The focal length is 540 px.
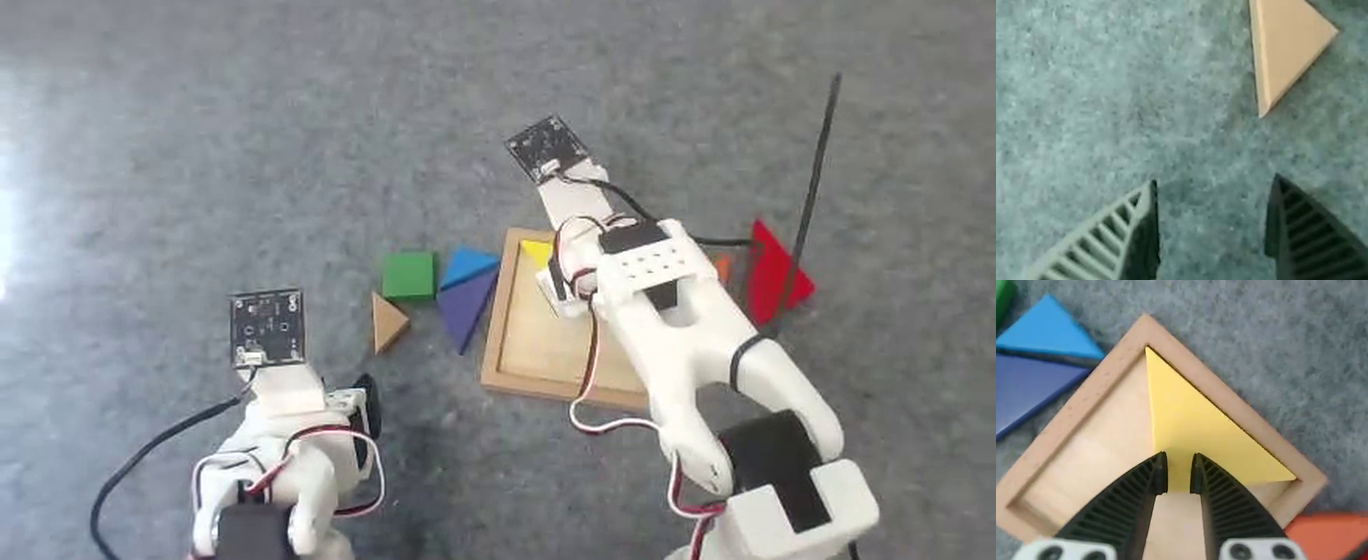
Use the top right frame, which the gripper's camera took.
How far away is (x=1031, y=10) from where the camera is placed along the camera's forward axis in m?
0.16

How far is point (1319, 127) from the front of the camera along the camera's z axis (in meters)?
0.15

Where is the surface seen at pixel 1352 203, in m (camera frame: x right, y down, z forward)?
(0.048, 0.018, 0.151)

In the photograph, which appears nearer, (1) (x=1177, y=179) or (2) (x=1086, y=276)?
(2) (x=1086, y=276)

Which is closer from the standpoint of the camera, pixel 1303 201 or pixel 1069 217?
pixel 1303 201

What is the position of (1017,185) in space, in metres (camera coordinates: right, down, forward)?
(-0.044, 0.012, 0.148)

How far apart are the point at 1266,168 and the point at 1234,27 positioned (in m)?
0.04

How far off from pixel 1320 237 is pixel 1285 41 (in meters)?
0.06

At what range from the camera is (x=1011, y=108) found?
0.503ft

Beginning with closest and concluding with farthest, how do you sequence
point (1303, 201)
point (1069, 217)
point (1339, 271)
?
point (1339, 271) → point (1303, 201) → point (1069, 217)

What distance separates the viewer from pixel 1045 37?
6.23 inches

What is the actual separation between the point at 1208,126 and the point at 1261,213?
2.8cm

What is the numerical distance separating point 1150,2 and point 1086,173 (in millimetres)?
54

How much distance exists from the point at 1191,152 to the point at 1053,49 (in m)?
0.05

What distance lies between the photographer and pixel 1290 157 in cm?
15.3

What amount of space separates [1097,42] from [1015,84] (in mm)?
26

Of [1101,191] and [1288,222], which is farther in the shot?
[1101,191]

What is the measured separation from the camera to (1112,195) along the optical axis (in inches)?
5.87

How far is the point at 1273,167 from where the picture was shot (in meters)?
0.15

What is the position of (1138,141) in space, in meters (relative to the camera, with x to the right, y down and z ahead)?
(-0.012, 0.000, 0.152)

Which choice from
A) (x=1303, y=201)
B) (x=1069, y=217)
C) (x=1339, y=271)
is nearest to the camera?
(x=1339, y=271)

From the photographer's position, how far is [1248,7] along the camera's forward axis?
16.2cm

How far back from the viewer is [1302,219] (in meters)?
0.12
